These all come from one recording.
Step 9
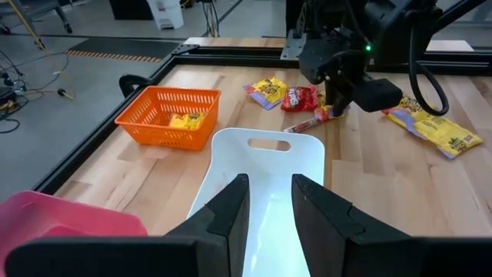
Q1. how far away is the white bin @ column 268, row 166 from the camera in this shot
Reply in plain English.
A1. The white bin @ column 268, row 166 is at a depth of 35.2 centimeters.

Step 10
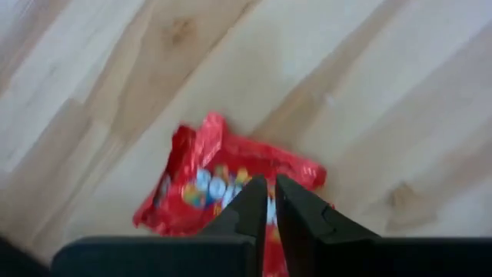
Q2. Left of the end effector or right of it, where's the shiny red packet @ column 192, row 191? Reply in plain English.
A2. Compared with the jaws, the shiny red packet @ column 192, row 191 is off to the left.

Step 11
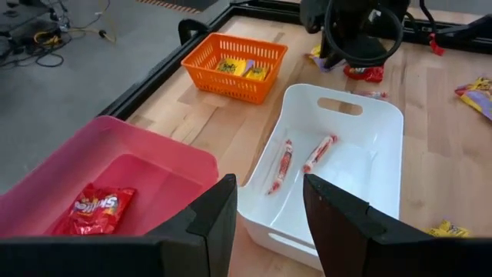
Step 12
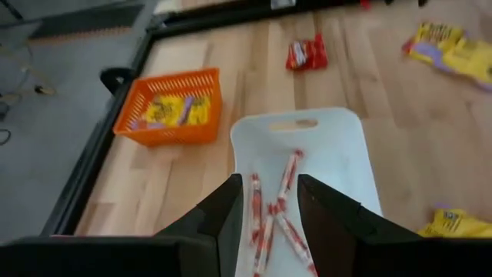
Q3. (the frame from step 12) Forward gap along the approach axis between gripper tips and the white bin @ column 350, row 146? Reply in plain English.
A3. Looking down the gripper's axis, the fingertips are behind the white bin @ column 350, row 146 by 16.8 centimeters.

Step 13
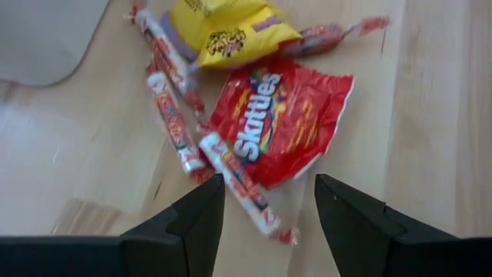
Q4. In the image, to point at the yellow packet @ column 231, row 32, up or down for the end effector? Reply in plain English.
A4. Pointing the TCP at the yellow packet @ column 231, row 32 means moving it in the image up.

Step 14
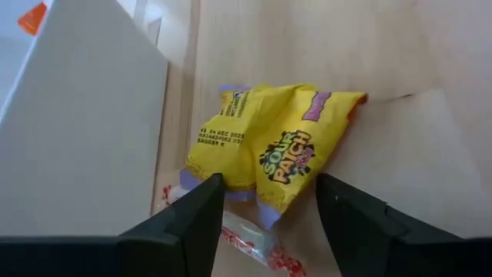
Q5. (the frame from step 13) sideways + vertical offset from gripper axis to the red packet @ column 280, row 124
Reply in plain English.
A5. The alignment correction needed for the red packet @ column 280, row 124 in the gripper's own frame is 0.9 centimeters right and 1.5 centimeters up.

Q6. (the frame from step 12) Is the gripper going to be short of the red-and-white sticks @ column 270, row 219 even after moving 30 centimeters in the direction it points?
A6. Nope.

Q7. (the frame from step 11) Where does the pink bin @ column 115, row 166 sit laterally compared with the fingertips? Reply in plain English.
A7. Measured left/right from the fingertips, the pink bin @ column 115, row 166 sits 19.8 centimeters left.

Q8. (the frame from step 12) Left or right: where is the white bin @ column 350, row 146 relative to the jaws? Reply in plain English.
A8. To center on the white bin @ column 350, row 146, the arm must translate right.

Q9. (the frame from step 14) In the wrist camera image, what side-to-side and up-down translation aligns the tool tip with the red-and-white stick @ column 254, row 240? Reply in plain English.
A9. Depth aside, aligning with the red-and-white stick @ column 254, row 240 needs a move of 0.8 centimeters left and 2.0 centimeters down.

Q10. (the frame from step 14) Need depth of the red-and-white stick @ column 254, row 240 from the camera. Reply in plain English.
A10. From the lens, the red-and-white stick @ column 254, row 240 is about 10.5 centimeters away.

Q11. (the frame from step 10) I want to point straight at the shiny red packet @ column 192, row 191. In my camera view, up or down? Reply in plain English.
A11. In the wrist camera frame, the gripper points at the shiny red packet @ column 192, row 191 by going down.

